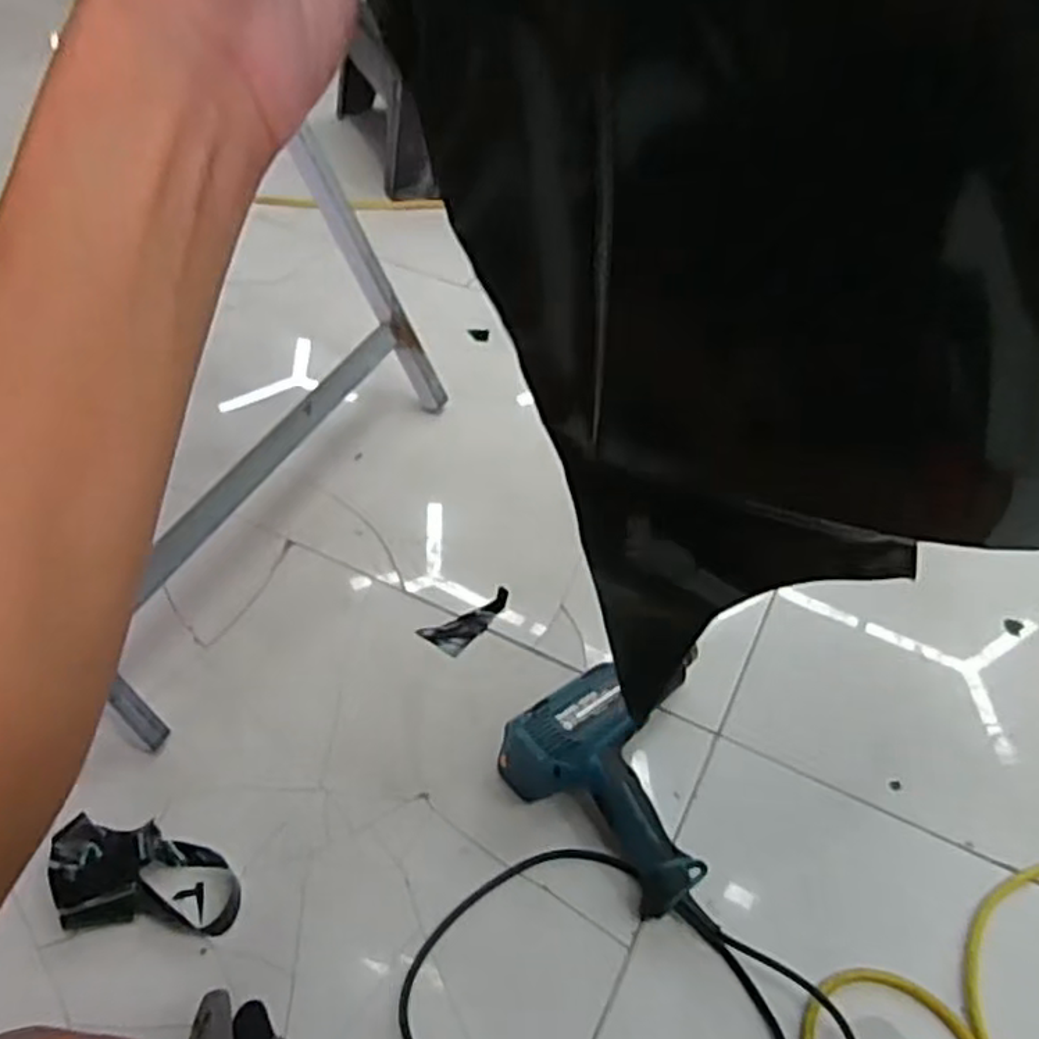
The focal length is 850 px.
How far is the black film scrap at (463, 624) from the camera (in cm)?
89.5
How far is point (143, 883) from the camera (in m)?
0.67
